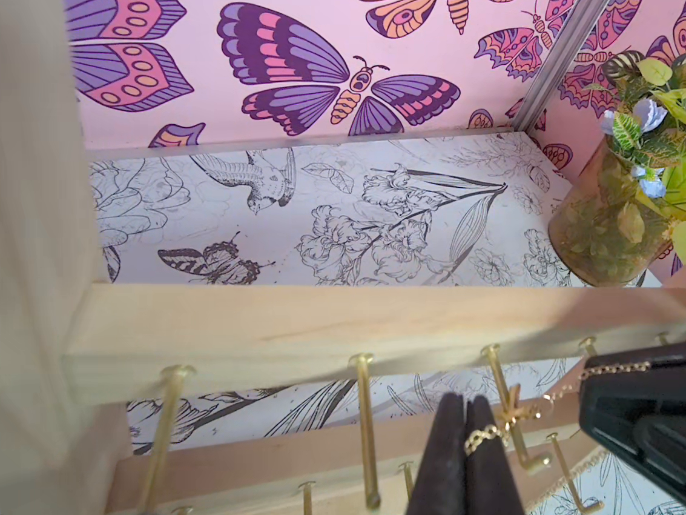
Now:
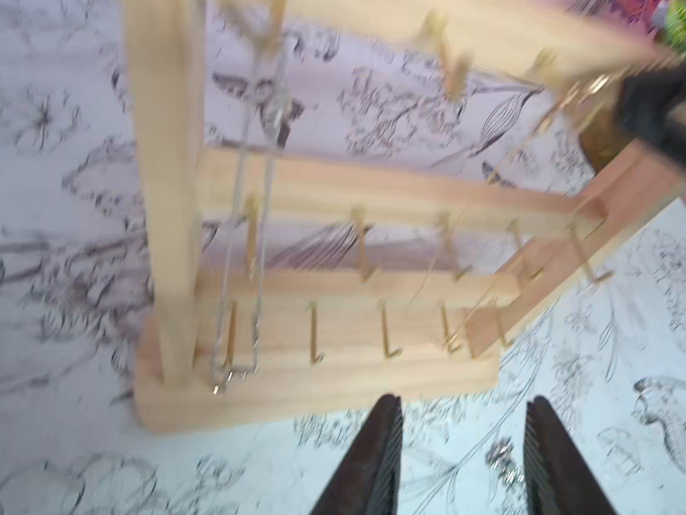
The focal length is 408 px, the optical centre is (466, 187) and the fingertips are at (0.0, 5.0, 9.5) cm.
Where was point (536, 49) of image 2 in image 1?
[477, 348]
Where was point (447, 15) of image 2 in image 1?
[372, 356]
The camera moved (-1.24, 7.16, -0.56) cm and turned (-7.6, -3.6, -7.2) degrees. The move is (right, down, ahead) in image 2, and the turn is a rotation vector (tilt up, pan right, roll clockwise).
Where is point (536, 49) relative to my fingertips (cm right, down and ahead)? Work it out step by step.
Same point in image 1: (477, 348)
Lens distortion: small
With the camera's turn undone = (477, 348) rotated by (7.6, 3.6, 7.2) degrees = (486, 290)
Parallax in y = 290 - 49 = 241 px
Pixels from centre = 290 - 187 = 103 px
Depth = (focal length * move down - pixels from centre * move ahead) / parallax = (408 * 7.16 - 103 * (-0.56)) / 241 = (2921.28 - (-57.68)) / 241 = 2978.96 / 241 = 12.4 cm
Right of the camera ~ 2.1 cm
Down from the camera ~ -3.9 cm
Offset = (right, down, depth) - fingertips = (2.1, -3.9, 12.4) - (0.0, 5.0, 9.5) = (2.1, -8.9, 2.9) cm
Is that point where the fingertips would close? no
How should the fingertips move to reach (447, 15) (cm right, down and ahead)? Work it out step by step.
Same point in image 1: (372, 356)
Lens distortion: small
With the camera's turn undone = (372, 356) rotated by (7.6, 3.6, 7.2) degrees = (386, 283)
Parallax in y = 283 - 15 = 268 px
Pixels from centre = 283 - 187 = 96 px
Depth = (focal length * move down - pixels from centre * move ahead) / parallax = (408 * 7.16 - 96 * (-0.56)) / 268 = (2921.28 - (-53.76)) / 268 = 2975.04 / 268 = 11.1 cm
Right of the camera ~ -0.5 cm
Down from the camera ~ -4.4 cm
Offset = (right, down, depth) - fingertips = (-0.5, -4.4, 11.1) - (0.0, 5.0, 9.5) = (-0.5, -9.4, 1.6) cm
Is that point where the fingertips would close? no
